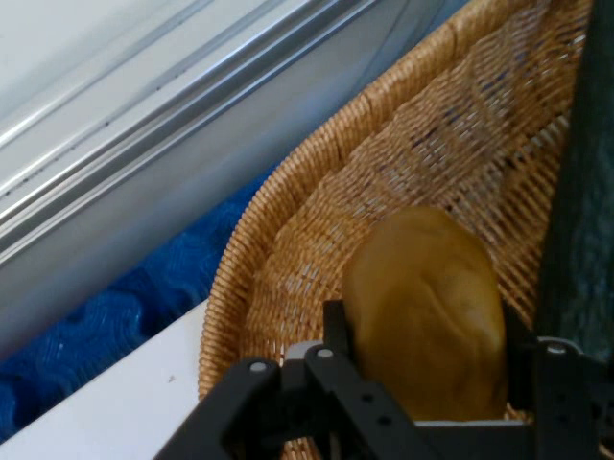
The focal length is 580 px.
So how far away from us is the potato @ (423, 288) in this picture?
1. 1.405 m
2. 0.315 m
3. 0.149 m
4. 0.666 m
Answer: 3.
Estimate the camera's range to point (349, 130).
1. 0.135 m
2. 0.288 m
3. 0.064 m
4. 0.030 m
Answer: 2.
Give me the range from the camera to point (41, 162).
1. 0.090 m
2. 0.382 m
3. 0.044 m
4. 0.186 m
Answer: 2.
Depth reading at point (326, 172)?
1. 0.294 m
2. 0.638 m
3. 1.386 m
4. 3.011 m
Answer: 1.
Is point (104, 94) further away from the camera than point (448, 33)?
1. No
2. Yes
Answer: 2.
